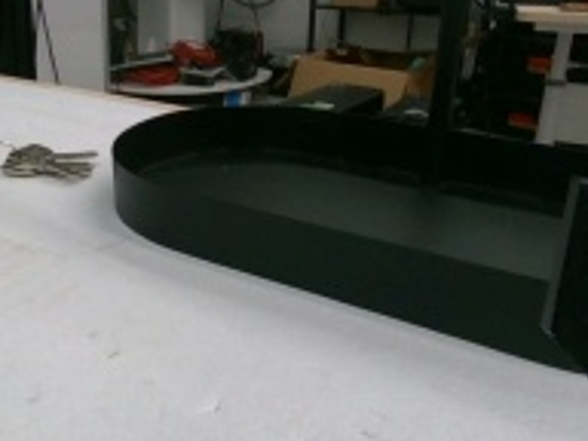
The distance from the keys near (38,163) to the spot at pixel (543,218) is 27.6 cm.
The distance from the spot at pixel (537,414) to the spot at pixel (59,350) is 15.1 cm.
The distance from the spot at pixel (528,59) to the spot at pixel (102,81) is 166.9 cm.
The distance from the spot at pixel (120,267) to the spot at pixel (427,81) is 254.5 cm.
